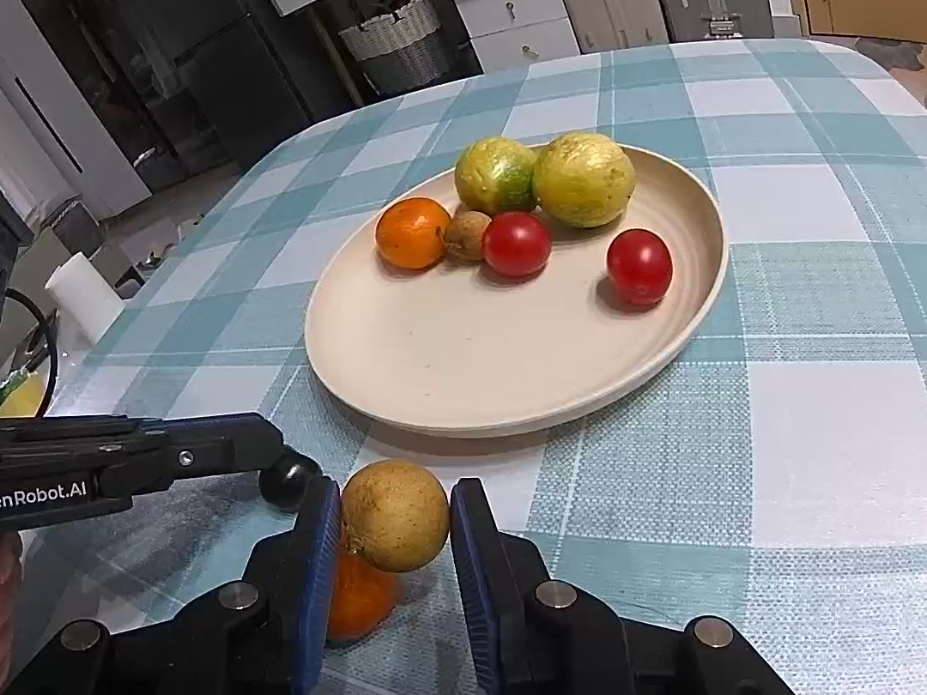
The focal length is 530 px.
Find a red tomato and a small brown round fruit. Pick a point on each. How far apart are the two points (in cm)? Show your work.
Red tomato: pixel (513, 240), depth ≈ 22.6 cm
Small brown round fruit: pixel (394, 504), depth ≈ 11.7 cm
Gap across the image ≈ 10.3 cm
Depth gap = 22.6 - 11.7 = 10.9 cm
Total distance = √(gap across the image² + depth gap²) = √(10.3² + 10.9²) = 15.0 cm
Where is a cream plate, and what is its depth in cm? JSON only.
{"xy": [451, 349], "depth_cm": 23.0}
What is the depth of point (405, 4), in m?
1.474
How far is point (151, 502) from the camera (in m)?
0.252
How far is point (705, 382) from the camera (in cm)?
16.6
